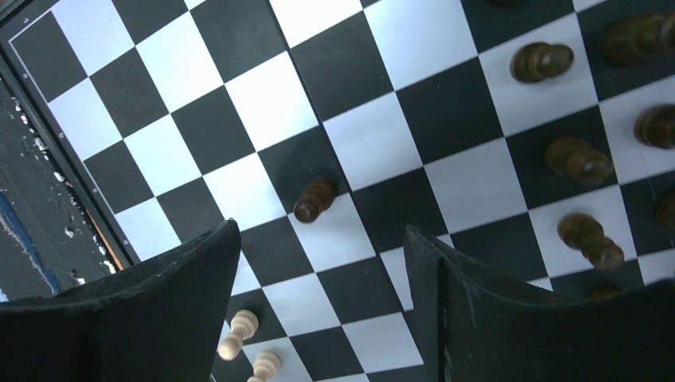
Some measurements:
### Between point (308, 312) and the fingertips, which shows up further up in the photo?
The fingertips.

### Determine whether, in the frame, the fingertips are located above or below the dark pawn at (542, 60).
Below.

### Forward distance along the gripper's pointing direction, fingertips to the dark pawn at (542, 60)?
22 millimeters.

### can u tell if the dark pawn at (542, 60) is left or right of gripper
Right.

